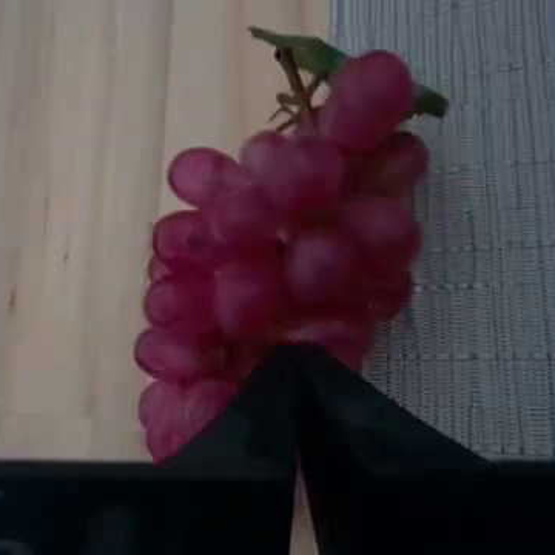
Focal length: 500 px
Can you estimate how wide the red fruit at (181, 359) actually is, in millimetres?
About 12 millimetres

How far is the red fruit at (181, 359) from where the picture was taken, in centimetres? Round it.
About 12 centimetres

